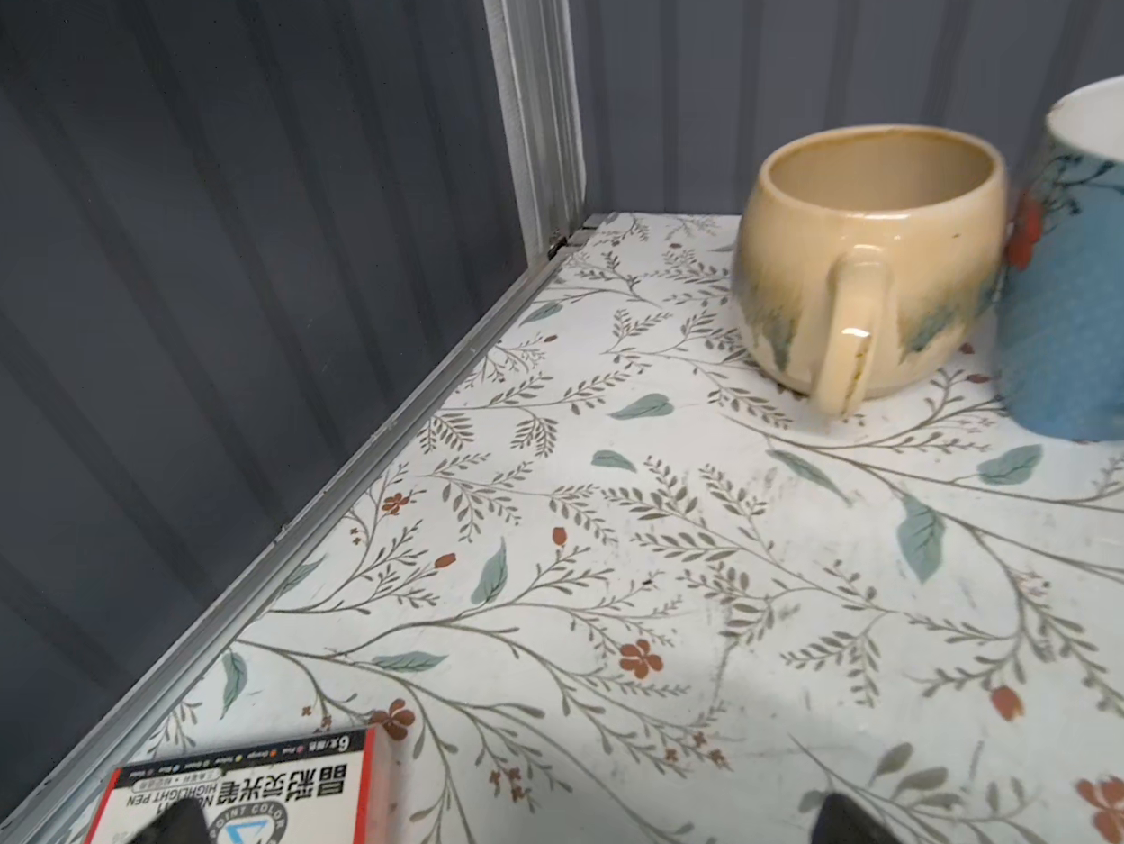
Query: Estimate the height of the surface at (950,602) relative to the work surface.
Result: about 0.000 m
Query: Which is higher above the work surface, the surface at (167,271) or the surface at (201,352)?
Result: the surface at (167,271)
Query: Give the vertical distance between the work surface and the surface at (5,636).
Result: about 0.024 m
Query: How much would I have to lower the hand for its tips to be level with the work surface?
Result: about 0.094 m
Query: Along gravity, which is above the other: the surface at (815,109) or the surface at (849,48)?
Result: the surface at (849,48)
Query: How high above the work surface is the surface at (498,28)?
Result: about 0.120 m
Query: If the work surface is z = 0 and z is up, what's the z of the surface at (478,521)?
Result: about 0.000 m
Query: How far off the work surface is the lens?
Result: about 0.194 m
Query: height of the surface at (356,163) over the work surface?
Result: about 0.096 m
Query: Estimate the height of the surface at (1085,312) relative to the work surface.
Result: about 0.055 m
